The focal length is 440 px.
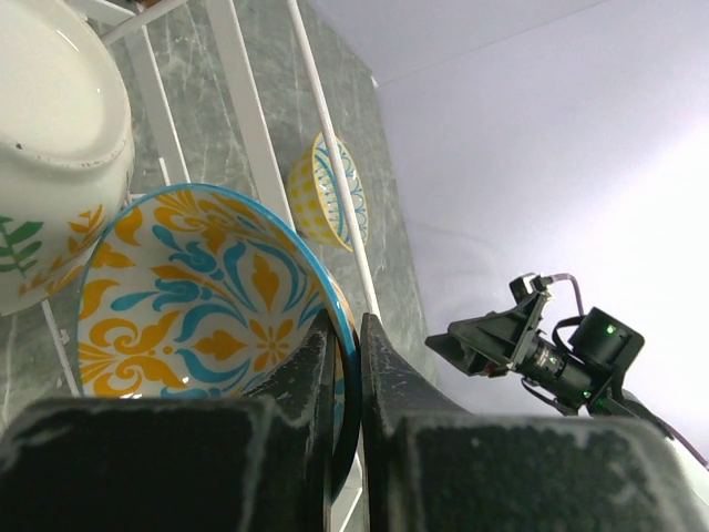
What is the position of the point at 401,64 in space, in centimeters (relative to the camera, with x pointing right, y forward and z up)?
(9.5, 84.7, 40.0)

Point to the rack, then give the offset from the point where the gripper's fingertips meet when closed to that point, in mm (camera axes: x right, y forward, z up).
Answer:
(249, 123), offset (-50, 54, 87)

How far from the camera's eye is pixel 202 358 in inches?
6.73

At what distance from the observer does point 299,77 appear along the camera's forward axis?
0.53 metres

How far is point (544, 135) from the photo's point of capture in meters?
0.80

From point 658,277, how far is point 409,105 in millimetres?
560

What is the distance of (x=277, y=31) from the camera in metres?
0.49

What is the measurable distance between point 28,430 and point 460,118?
905 millimetres

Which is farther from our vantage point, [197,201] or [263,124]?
[263,124]

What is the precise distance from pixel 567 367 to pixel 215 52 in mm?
511

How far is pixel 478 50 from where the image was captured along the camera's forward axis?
83.1 centimetres

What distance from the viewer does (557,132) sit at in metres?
0.79

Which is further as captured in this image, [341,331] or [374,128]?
[374,128]

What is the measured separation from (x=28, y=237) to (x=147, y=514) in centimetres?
10.9

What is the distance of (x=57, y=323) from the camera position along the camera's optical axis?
0.669ft

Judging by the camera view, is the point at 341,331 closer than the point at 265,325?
Yes

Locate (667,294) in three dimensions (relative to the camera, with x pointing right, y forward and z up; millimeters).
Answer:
(540, 737, -44)

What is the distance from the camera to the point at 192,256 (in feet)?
0.52

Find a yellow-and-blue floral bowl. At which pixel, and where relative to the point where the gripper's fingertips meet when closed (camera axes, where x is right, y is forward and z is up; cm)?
[201,293], offset (-6.0, 1.7, 0.9)
